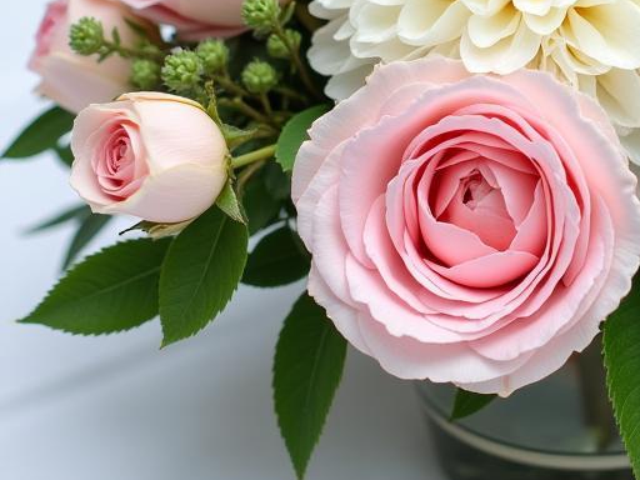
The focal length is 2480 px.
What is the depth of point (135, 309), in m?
0.709
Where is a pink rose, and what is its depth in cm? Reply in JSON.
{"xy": [468, 221], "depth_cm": 64.5}
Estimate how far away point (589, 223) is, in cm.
63.1
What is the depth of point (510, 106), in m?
0.635
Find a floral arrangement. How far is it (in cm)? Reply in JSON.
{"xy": [616, 49], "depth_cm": 65.3}
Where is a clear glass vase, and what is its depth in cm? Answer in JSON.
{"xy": [584, 453], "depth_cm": 73.0}
